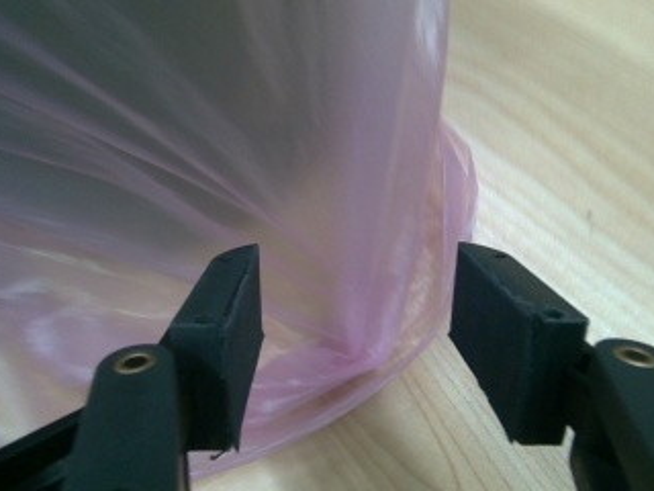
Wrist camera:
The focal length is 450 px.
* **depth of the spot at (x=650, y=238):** 0.159 m
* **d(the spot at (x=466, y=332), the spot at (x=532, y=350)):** 0.023 m
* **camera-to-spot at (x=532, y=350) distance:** 0.070 m
